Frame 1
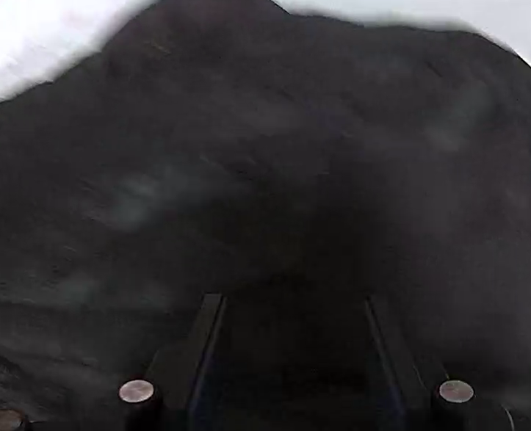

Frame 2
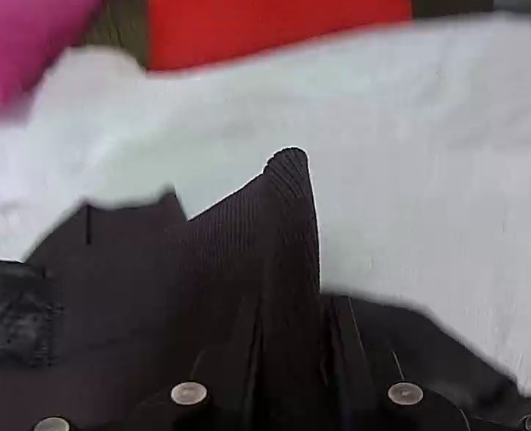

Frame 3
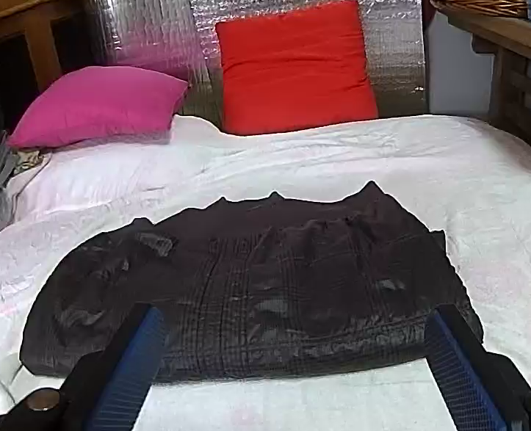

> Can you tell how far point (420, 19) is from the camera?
1176 millimetres.
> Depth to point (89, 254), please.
594 millimetres.
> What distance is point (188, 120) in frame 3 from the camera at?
1074 millimetres.
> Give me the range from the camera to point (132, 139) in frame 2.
476 millimetres.
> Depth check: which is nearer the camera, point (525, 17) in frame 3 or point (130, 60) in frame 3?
Point (525, 17) in frame 3.
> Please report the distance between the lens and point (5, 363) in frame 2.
251 millimetres.
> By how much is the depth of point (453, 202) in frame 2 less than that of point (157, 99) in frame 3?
721 millimetres.
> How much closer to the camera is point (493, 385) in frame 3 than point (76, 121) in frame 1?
224 millimetres.
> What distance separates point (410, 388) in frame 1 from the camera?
78 millimetres.
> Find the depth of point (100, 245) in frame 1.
203 millimetres.
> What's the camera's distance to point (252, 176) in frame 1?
197 millimetres.
